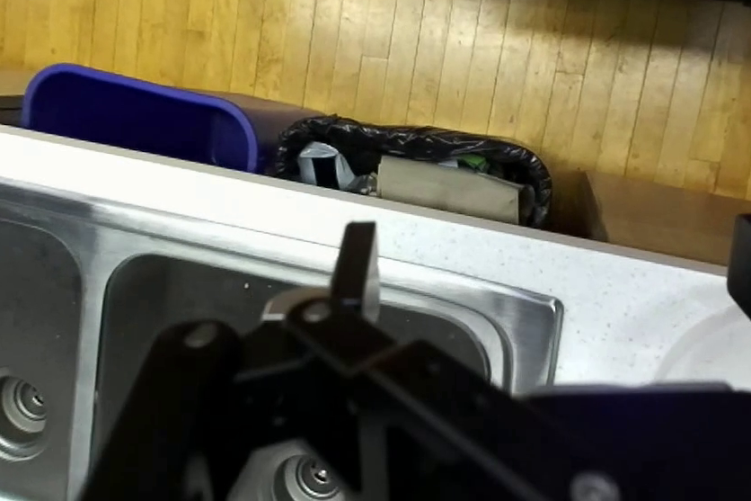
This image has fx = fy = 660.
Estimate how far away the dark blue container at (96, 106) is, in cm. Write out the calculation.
True span ≈ 37.6 cm
Edges: (25, 91), (277, 139)
Span in pixels = √((277 − 25)² + (139 − 91)²) = 257 px
Distance from the camera = focal length × true span ÷ span in pixels = 660 × 37.6 ÷ 257 = 96.6 cm
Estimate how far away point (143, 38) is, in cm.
146.6
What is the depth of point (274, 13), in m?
1.399
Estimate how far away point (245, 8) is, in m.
1.410
